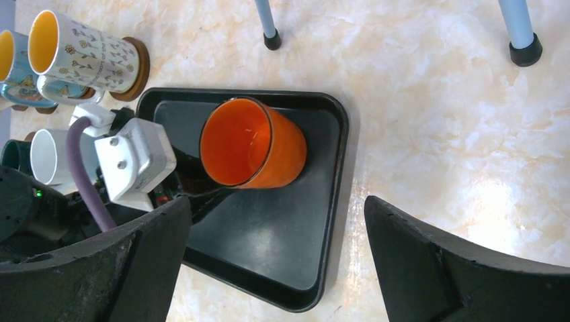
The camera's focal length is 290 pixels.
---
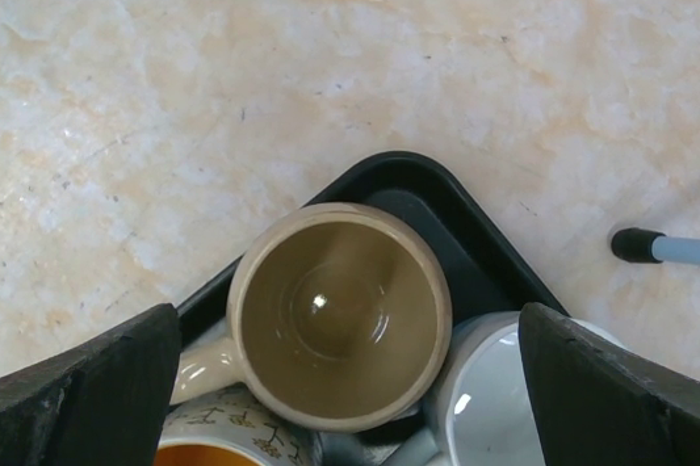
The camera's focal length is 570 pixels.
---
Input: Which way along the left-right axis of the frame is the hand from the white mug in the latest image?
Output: left
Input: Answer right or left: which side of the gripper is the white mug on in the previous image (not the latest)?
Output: left
